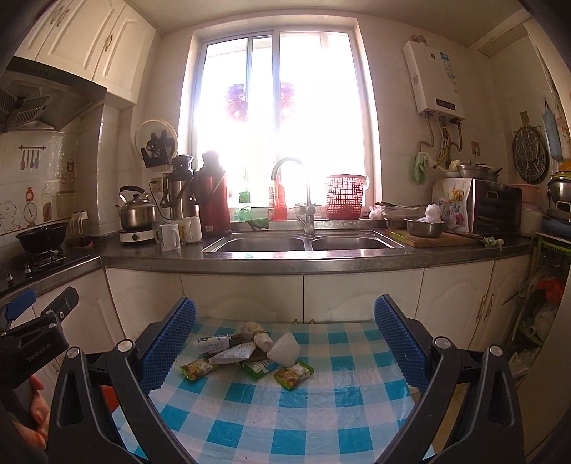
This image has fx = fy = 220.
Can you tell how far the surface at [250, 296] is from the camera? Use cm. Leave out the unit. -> 66.3
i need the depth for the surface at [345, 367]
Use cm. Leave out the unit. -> 44.3
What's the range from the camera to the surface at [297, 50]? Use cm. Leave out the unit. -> 109.0
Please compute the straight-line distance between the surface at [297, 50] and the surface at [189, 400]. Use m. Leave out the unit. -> 1.785
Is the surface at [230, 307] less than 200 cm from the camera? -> yep
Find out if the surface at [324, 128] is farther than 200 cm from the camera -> nope
